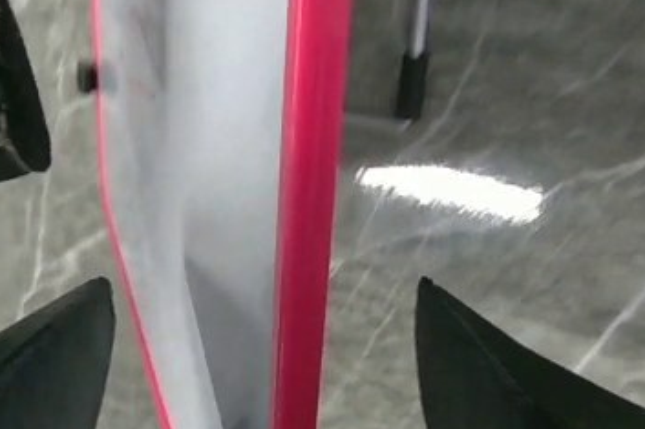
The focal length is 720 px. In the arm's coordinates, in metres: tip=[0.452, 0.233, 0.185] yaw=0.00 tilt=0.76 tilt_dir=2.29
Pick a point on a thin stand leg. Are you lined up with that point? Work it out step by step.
Thin stand leg: pixel (412, 88)
Spot straight below the gripper: (496, 140)
Offset right in the picture ≈ -0.035 m
Offset up in the picture ≈ 0.018 m
Picture right, in the arm's axes = (cos(yaw), sin(yaw)) = (cos(0.00), sin(0.00)) = (1.000, 0.000)
Picture up, in the arm's axes = (-sin(yaw), cos(yaw)) = (0.000, 1.000)
Move = offset right × picture right + offset up × picture up = -0.035 × (1.000, 0.000) + 0.018 × (0.000, 1.000) = (-0.035, 0.018) m
Goal = tip + move = (0.452, 0.233) + (-0.035, 0.018) = (0.417, 0.251) m
Distance to move = √((-0.035)² + 0.018²) = 0.039 m
Lined up (within 0.02 m)? 0.039 ≥ 0.02, so no
